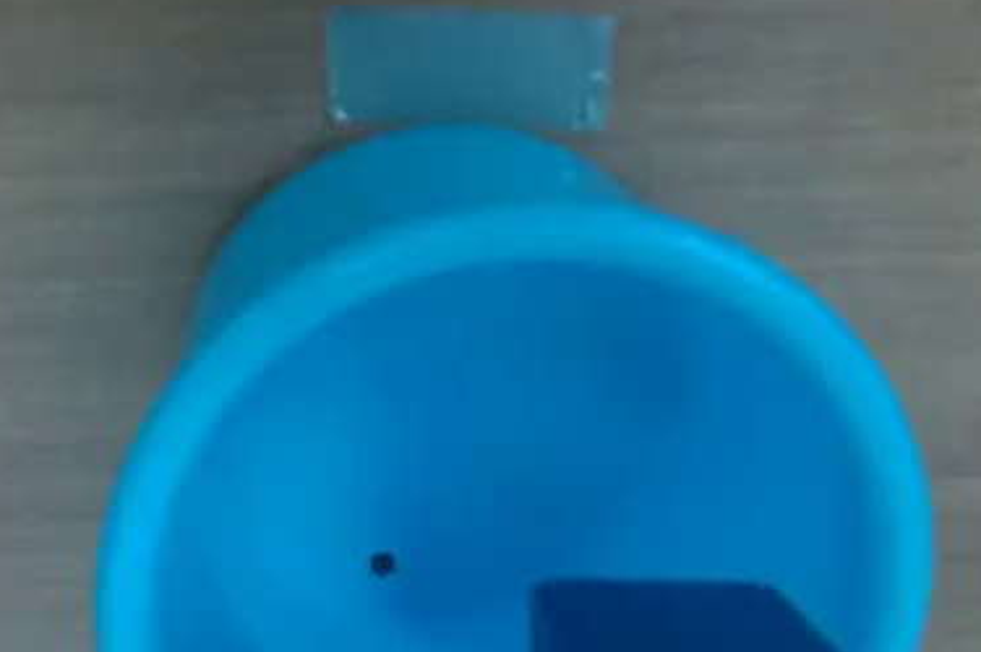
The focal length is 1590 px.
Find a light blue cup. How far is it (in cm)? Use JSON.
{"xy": [494, 376], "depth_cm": 25.8}
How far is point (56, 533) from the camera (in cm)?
26.5
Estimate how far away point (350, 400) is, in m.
0.258
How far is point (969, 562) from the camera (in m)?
0.279
